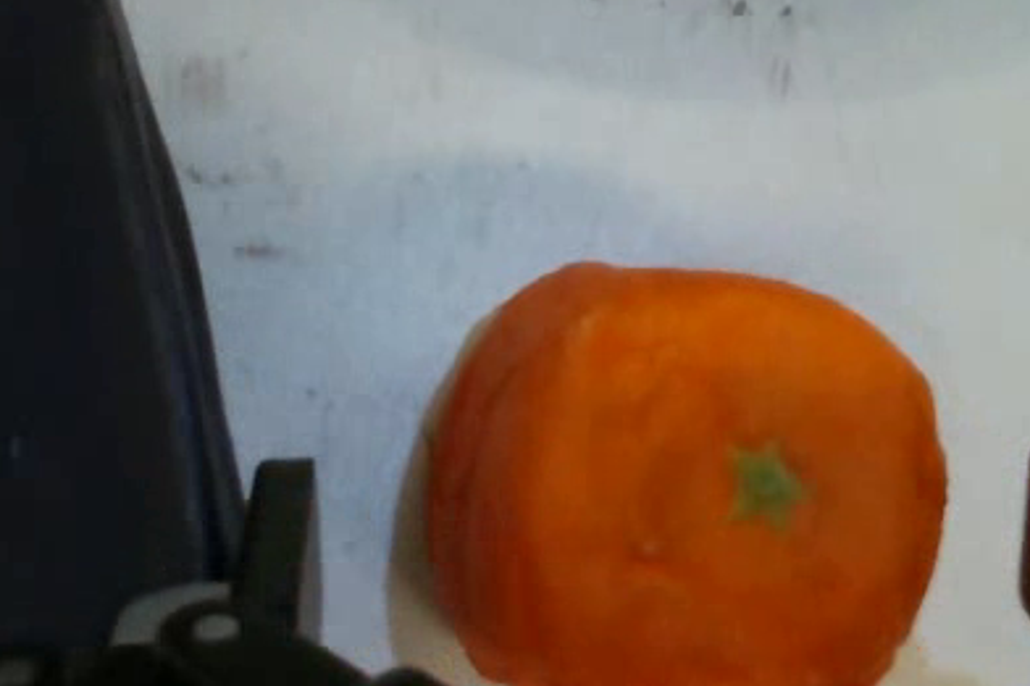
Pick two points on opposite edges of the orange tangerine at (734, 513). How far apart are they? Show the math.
Real size ≈ 6.9 cm
Edges: (420, 469), (938, 543)
Size in the image = √((938 - 420)² + (543 - 469)²) = 523 px
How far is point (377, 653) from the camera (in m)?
0.220
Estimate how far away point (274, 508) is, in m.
0.158
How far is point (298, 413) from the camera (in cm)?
22.5
